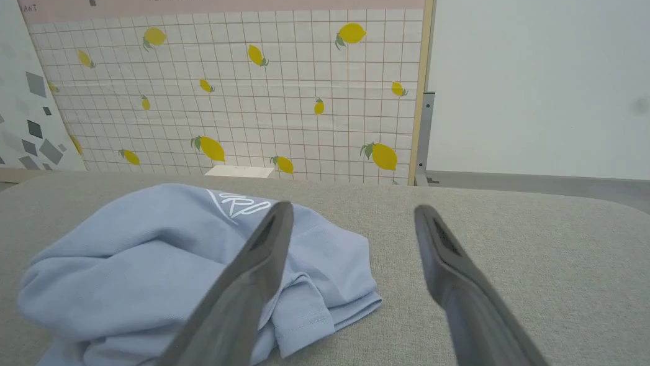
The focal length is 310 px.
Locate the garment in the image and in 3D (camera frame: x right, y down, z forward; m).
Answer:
[150, 271], at (-0.105, 0.054, 0.190)

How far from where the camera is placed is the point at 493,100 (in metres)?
0.987

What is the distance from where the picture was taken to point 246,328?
0.228 ft

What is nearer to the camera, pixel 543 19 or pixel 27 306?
pixel 27 306

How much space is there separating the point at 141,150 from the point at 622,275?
129.6cm

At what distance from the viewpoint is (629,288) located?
26.9 cm

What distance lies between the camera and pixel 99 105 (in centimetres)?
107.1

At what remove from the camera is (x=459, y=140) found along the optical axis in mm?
1071

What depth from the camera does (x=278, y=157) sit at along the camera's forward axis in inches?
40.61

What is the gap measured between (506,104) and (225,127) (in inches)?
36.81

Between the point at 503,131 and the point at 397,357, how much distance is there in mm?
1035

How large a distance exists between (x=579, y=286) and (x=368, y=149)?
2.360 feet

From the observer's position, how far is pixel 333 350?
0.743ft

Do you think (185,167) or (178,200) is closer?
(178,200)

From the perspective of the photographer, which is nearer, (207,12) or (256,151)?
(207,12)

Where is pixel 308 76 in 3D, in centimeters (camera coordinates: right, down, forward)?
(-4.6, -30.7, 88.8)

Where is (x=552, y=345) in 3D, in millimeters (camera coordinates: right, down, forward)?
(176, 126, 221)

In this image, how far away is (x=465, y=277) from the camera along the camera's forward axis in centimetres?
7.4
